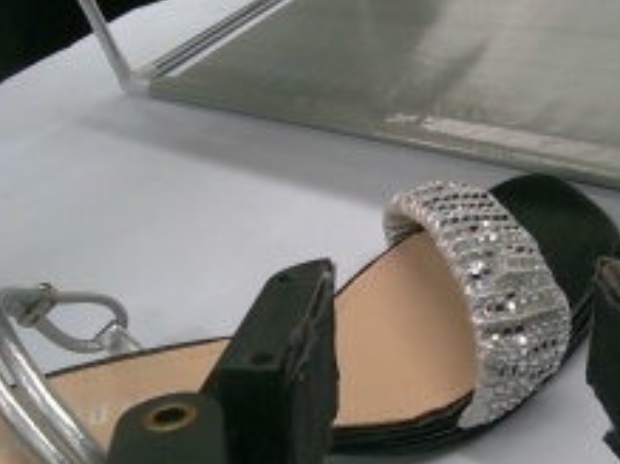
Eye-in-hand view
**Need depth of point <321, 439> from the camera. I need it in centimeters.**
8.3

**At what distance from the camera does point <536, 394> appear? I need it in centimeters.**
19.0

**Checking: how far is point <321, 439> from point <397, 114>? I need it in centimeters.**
28.3

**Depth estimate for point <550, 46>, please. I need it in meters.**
0.355

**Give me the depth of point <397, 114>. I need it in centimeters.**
34.5

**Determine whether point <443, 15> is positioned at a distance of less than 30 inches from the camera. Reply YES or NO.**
YES

